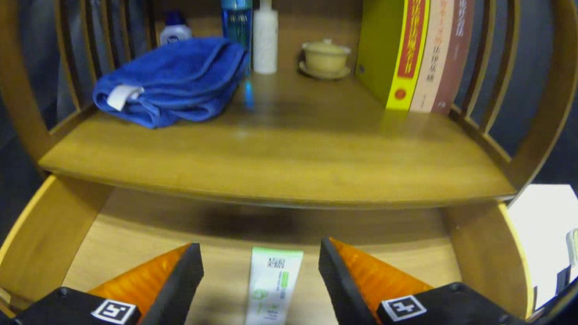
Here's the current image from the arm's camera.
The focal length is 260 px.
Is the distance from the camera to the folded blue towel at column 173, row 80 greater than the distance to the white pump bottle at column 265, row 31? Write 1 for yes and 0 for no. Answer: 0
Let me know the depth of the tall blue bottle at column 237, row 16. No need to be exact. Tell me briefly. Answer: Close to 355 millimeters.
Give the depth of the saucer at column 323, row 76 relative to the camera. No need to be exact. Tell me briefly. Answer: Approximately 429 millimeters.
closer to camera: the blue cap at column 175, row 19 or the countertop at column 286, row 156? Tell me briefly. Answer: The countertop sits closer.
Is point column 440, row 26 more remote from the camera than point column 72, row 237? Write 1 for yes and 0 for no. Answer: 1
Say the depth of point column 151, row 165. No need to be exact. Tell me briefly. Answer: Around 216 millimeters.
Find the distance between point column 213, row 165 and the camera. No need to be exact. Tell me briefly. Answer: Depth: 225 millimeters.
